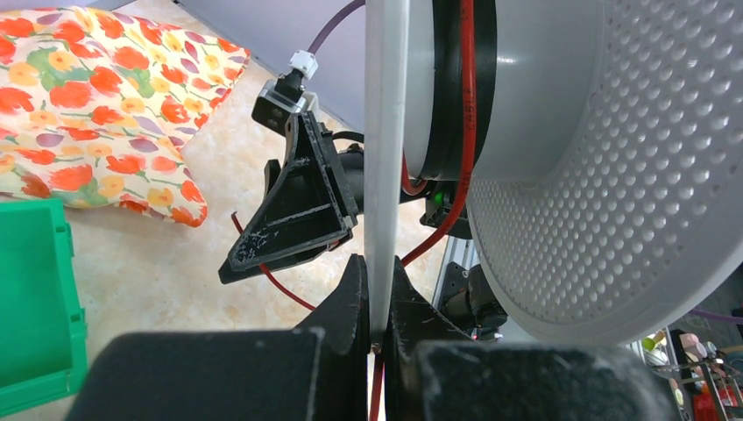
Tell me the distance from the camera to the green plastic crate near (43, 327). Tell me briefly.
14.8 inches or so.
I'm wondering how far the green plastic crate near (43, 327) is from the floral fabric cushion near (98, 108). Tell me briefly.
I'd say 10.4 inches.
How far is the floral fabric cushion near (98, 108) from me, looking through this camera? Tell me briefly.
Roughly 18.6 inches from the viewpoint.
